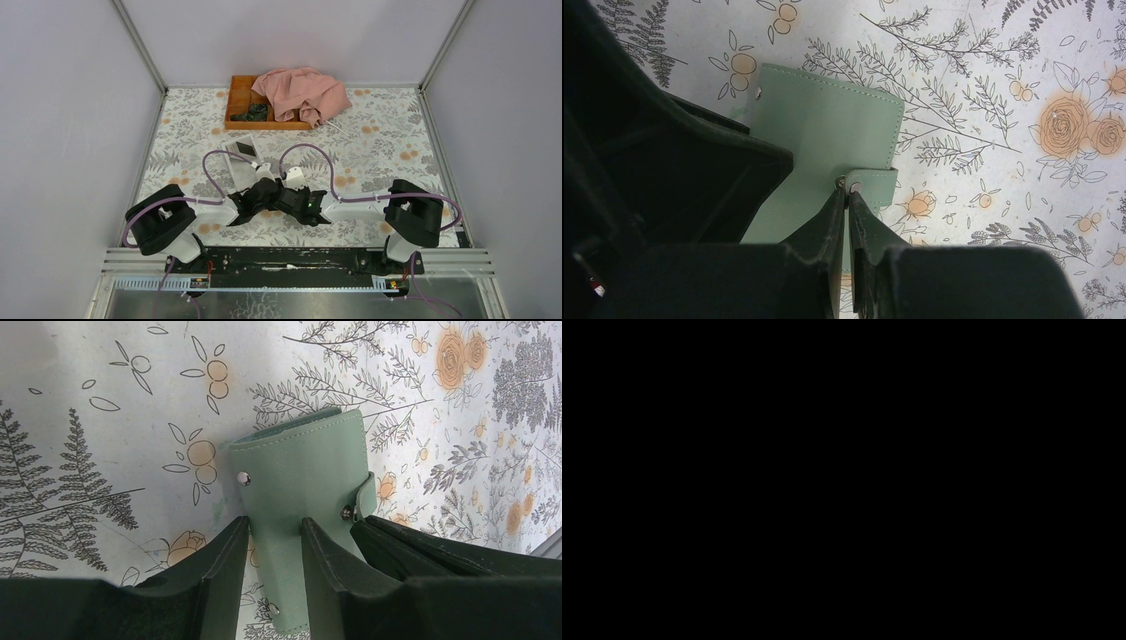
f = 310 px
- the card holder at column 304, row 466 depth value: 6 in
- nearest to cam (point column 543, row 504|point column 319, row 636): point column 319, row 636
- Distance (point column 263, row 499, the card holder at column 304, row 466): 1 in
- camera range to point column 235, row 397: 6 in
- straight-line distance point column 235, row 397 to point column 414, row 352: 6 in
